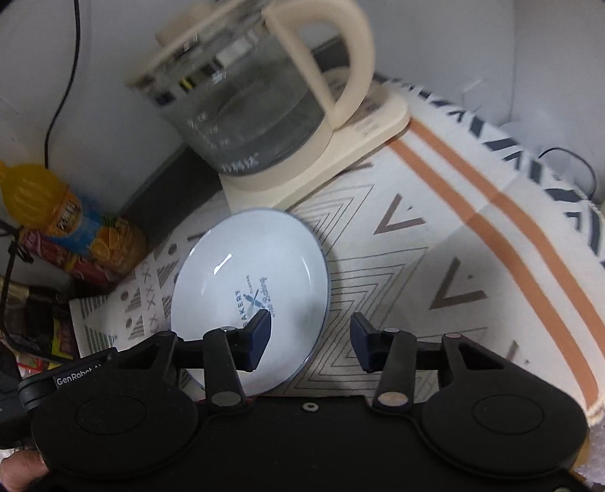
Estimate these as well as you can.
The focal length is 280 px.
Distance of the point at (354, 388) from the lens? 19.5 cm
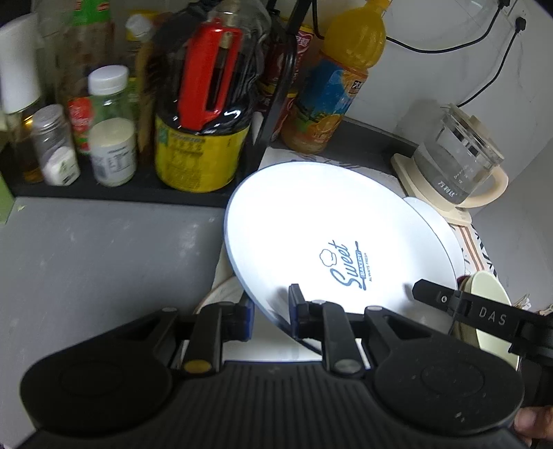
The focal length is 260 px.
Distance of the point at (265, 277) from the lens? 16.7 cm
